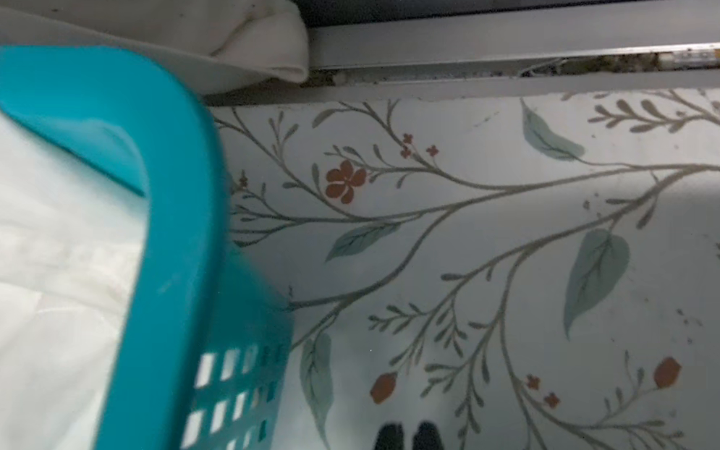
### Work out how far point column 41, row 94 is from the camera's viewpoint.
About 91 mm from the camera.

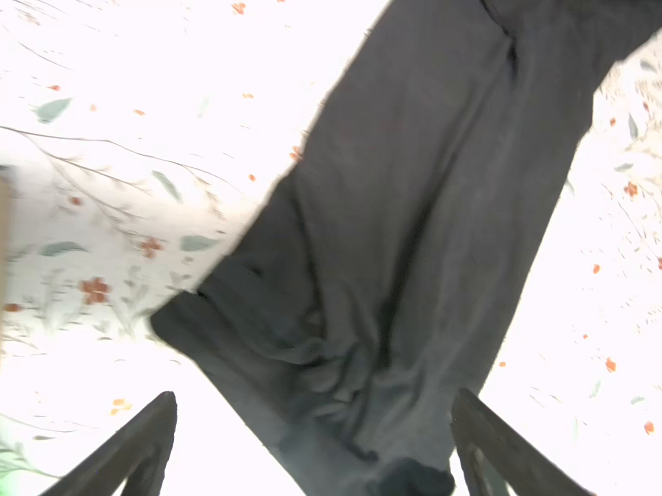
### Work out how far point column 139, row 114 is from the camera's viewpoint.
About 211 mm from the camera.

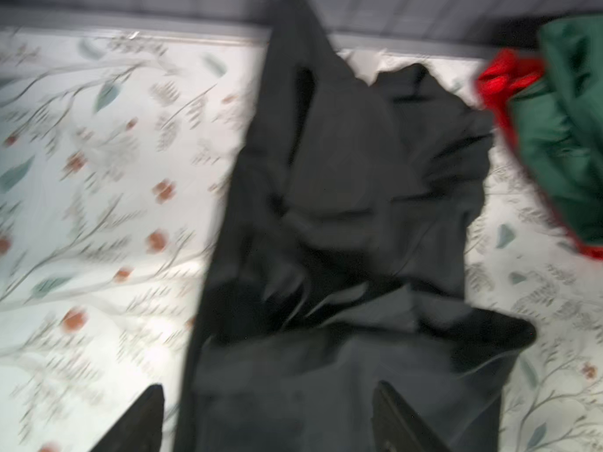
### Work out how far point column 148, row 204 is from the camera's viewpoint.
About 224 mm from the camera.

